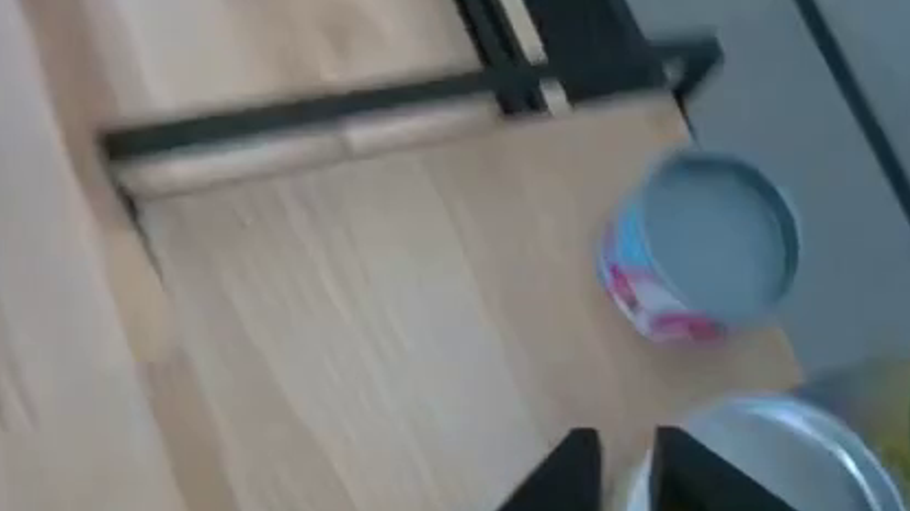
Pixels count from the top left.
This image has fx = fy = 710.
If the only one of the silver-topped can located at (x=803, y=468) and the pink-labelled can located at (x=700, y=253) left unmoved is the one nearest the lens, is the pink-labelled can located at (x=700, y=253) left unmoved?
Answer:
no
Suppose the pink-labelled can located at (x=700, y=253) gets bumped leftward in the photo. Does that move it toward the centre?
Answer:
yes
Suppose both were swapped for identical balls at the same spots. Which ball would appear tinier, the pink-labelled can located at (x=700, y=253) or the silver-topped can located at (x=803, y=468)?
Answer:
the pink-labelled can
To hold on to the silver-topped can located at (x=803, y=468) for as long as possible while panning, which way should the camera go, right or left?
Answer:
right
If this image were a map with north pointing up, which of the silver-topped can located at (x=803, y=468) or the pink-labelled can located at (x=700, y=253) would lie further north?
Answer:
the pink-labelled can
